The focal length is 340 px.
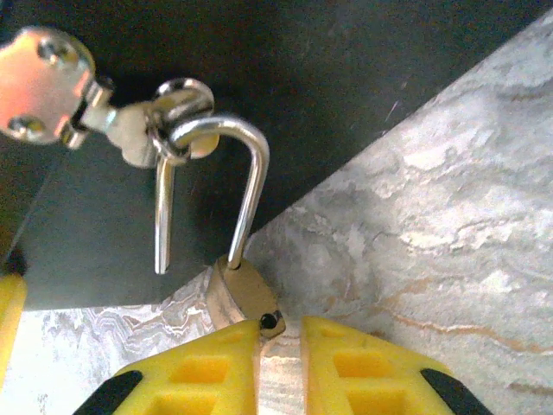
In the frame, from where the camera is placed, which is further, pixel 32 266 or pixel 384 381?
pixel 32 266

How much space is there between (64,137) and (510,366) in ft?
0.315

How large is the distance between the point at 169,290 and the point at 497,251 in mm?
129

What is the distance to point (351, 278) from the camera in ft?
0.319

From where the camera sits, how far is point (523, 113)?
7.4 centimetres

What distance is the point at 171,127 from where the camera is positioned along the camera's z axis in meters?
0.063

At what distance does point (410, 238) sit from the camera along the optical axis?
87 mm

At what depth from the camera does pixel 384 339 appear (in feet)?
0.288

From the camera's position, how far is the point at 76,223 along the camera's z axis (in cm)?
8.5

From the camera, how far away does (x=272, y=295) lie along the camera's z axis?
0.339ft

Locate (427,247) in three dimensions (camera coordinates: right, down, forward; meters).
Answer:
(0.037, 0.010, 0.084)

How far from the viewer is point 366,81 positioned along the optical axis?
0.246ft

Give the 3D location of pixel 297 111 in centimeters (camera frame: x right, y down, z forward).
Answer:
(0.5, -2.2, 7.7)

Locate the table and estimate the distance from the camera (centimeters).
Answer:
(449,217), 8.1 centimeters

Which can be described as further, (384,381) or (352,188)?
(352,188)

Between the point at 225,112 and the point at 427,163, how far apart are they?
53 mm
